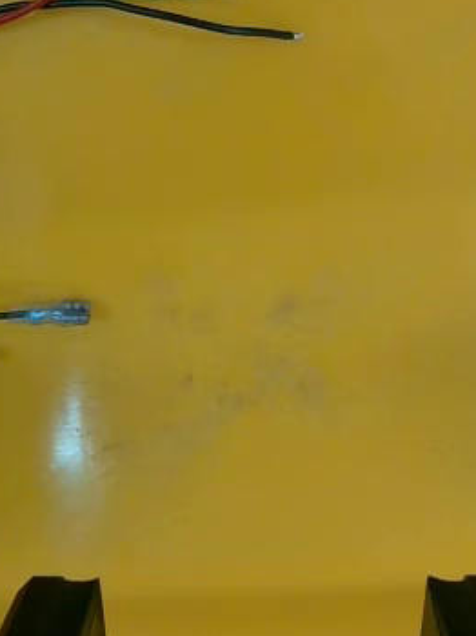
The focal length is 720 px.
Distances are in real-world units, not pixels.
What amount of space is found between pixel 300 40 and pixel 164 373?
0.11 meters

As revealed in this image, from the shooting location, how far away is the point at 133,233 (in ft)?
0.66

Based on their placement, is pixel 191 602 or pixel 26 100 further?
pixel 191 602

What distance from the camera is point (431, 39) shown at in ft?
0.56

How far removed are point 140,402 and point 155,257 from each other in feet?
0.17

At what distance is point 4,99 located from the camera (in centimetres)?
18.4

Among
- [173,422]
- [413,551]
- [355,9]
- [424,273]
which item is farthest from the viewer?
[413,551]

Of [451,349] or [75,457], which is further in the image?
[75,457]

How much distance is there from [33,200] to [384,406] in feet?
0.40

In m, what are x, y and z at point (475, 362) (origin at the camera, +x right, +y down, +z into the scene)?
(0.071, 0.013, 0.215)

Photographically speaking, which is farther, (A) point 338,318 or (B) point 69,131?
(A) point 338,318

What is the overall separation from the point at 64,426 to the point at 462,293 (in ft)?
0.43

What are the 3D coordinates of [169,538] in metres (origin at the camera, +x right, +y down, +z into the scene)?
(-0.023, 0.075, 0.255)

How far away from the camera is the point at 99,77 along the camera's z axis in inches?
7.08

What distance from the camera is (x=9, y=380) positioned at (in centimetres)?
22.7

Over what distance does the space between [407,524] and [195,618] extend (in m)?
0.09

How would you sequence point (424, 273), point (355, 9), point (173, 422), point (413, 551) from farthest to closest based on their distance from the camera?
point (413, 551)
point (173, 422)
point (424, 273)
point (355, 9)

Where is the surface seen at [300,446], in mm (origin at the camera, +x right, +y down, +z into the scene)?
(20, 40, 233)

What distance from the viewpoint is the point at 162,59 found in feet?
0.58

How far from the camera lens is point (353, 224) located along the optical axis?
0.20m

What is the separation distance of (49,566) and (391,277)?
0.16m

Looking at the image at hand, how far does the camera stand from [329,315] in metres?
0.21

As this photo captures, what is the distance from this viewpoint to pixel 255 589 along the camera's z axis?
0.871ft
